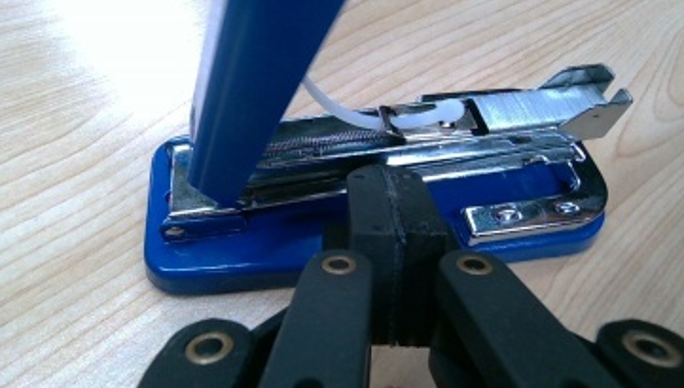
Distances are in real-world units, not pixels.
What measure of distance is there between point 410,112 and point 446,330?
0.181 ft

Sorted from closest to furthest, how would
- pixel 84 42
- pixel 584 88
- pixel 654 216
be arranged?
pixel 584 88, pixel 654 216, pixel 84 42

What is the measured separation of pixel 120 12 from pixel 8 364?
0.473 ft

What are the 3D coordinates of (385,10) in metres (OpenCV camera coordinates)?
(0.020, -0.084, 0.188)

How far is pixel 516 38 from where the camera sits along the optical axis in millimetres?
182

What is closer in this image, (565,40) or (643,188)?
(643,188)

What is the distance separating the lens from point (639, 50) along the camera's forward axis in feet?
0.599

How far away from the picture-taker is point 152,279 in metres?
0.102

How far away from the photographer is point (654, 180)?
140mm

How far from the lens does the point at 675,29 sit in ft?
0.637

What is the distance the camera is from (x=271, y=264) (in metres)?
0.102

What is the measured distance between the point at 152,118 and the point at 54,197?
4.0 cm

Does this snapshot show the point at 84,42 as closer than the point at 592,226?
No

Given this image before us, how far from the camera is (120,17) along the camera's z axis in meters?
0.172

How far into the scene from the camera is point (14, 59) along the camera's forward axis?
154 mm

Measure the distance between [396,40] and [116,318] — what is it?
0.146 m

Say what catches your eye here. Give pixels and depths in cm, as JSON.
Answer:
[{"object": "blue stapler", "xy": [222, 262], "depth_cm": 10.1}, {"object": "bright metal staple channel", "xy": [506, 120], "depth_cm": 10.9}]

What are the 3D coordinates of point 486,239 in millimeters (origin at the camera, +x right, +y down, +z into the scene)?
(38, 12, 109)
